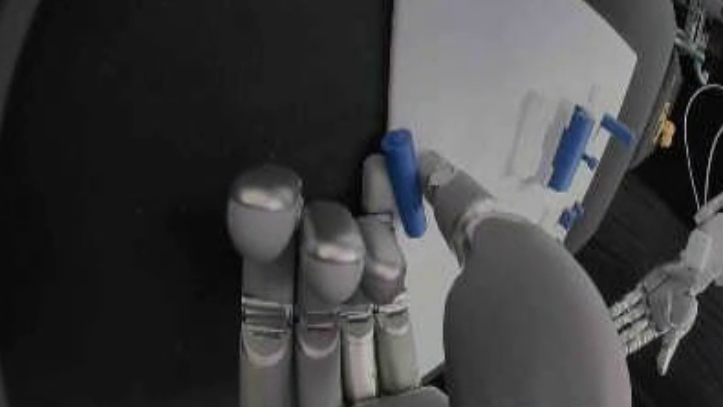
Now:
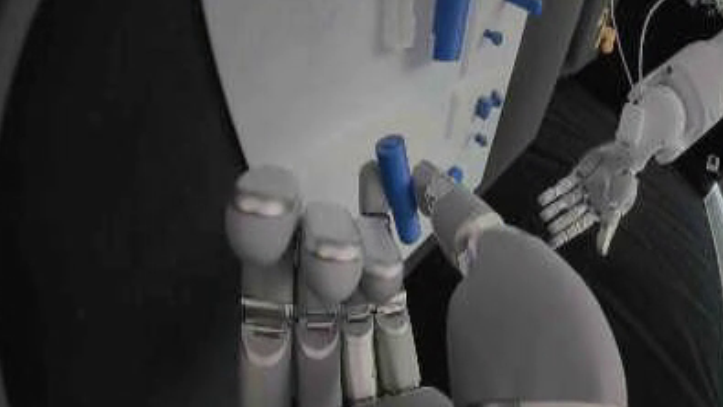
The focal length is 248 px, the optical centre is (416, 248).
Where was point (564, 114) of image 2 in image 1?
[621, 207]
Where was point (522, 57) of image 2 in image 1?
[601, 169]
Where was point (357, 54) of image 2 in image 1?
[492, 175]
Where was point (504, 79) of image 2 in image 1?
[584, 190]
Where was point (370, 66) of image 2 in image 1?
[498, 186]
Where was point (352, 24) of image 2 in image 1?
[495, 150]
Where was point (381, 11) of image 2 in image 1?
[517, 141]
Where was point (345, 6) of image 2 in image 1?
[493, 134]
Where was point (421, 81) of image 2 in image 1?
[529, 199]
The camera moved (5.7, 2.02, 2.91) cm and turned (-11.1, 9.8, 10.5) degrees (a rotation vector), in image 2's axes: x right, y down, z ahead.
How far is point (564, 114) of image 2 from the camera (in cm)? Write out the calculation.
Match in image 1: (621, 207)
Lens distortion: too large to triangulate
Depth by eye: about 190.0 cm
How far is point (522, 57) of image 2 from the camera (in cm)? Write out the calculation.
Match in image 1: (601, 169)
Lens distortion: too large to triangulate
Depth by eye: about 35.8 cm
